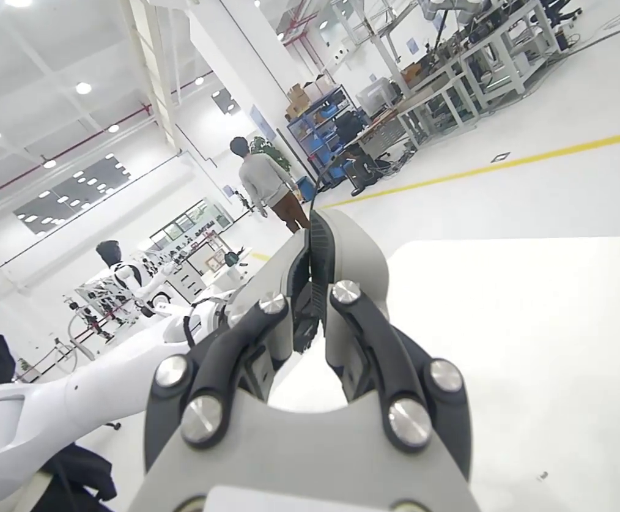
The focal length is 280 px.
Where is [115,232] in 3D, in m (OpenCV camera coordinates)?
(-4.469, -0.569, 6.189)

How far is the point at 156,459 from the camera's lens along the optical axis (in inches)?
2.32

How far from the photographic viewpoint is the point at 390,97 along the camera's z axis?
12.909 ft

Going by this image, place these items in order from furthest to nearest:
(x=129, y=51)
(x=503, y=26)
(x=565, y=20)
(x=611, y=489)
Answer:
1. (x=129, y=51)
2. (x=565, y=20)
3. (x=503, y=26)
4. (x=611, y=489)

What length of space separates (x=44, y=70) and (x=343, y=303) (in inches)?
253.55

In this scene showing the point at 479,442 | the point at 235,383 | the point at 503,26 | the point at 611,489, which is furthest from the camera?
the point at 503,26

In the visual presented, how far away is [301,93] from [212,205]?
3.756 metres

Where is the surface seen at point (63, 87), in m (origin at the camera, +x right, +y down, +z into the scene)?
(-4.338, -2.978, 4.453)

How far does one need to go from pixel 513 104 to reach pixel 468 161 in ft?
3.821

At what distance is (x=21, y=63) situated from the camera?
3.660m

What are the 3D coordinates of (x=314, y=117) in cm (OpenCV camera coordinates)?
(7.8, -245.1, 452.2)

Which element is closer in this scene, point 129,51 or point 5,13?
point 5,13

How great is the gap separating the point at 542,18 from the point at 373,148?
243.0cm

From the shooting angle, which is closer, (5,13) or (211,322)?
(211,322)

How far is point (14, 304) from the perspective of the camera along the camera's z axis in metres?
5.352

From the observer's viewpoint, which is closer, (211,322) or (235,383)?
(235,383)

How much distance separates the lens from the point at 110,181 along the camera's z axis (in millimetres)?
6209

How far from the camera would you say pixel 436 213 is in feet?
7.563

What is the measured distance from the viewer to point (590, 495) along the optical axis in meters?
0.276

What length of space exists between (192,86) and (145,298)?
6233mm

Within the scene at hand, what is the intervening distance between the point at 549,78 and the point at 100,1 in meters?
6.213

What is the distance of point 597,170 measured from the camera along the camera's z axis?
5.011ft

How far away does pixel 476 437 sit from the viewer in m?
0.367
